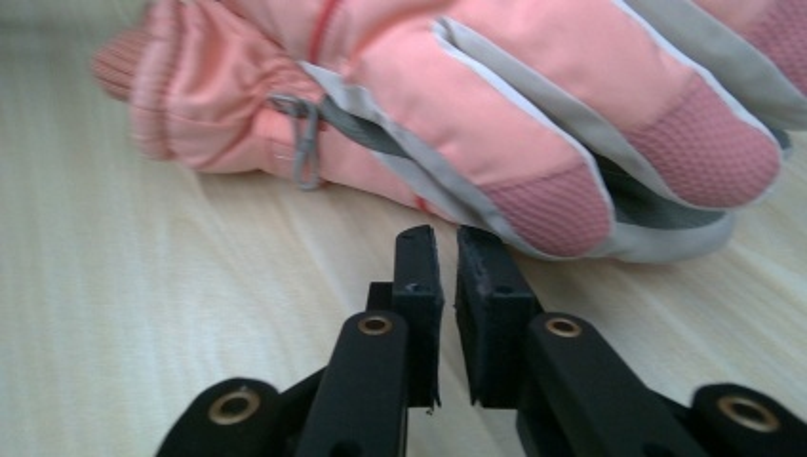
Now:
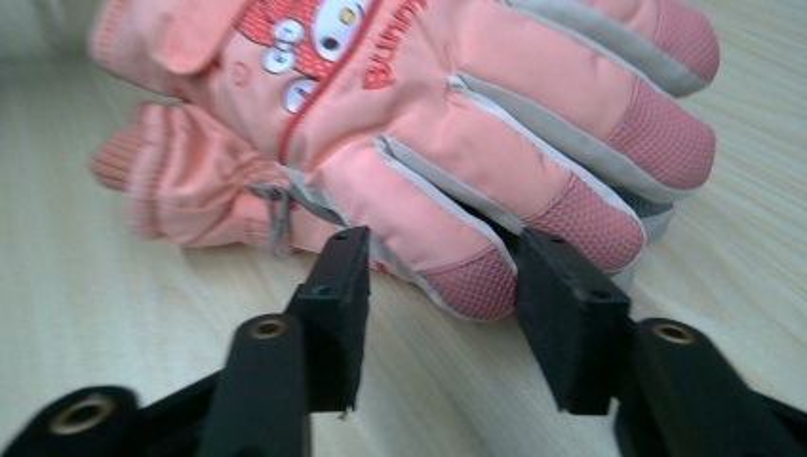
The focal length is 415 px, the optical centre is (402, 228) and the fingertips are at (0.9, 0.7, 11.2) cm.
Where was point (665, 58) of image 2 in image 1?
out of view
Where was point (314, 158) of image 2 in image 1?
[357, 44]
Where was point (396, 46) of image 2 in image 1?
out of view
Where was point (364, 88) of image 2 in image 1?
out of view
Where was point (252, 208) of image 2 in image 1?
[274, 127]
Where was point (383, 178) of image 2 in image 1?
[441, 68]
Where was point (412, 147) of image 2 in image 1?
[482, 32]
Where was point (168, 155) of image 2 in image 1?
[179, 54]
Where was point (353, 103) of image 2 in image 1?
out of view
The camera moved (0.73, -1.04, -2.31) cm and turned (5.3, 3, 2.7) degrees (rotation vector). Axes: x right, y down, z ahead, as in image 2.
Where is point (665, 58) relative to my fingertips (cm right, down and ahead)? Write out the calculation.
In image 1: out of view, so can't triangulate
Depth ~ 11.7 cm
Right of the camera = (x - centre x) * depth / focal length = (665 - 402) * 11.7 / 415 = 7.4 cm
Down from the camera = (y - centre y) * depth / focal length = (58 - 228) * 11.7 / 415 = -4.8 cm
From the fingertips = (right, down, depth) - fingertips = (7.4, -4.8, 11.7) - (0.9, 0.7, 11.2) = (6.5, -5.5, 0.5) cm
Would the fingertips close on that exact spot? no
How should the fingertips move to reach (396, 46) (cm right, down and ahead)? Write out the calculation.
In image 1: out of view, so can't triangulate
Depth ~ 12.3 cm
Right of the camera = (x - centre x) * depth / focal length = (396 - 402) * 12.3 / 415 = -0.2 cm
Down from the camera = (y - centre y) * depth / focal length = (46 - 228) * 12.3 / 415 = -5.4 cm
From the fingertips = (right, down, depth) - fingertips = (-0.2, -5.4, 12.3) - (0.9, 0.7, 11.2) = (-1.1, -6.1, 1.1) cm
Would the fingertips close on that exact spot? no
